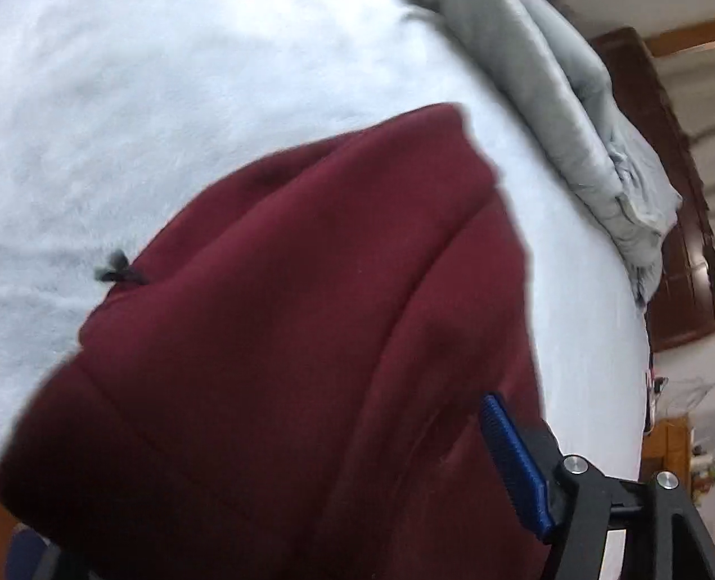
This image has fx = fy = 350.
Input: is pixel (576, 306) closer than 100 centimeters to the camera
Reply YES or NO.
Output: YES
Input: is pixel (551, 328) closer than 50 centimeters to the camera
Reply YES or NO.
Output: YES
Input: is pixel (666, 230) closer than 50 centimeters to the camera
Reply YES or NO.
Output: NO
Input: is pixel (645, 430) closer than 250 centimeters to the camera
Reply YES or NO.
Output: YES
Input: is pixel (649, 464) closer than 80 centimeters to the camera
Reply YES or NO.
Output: NO
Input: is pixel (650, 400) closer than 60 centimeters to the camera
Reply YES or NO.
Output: NO
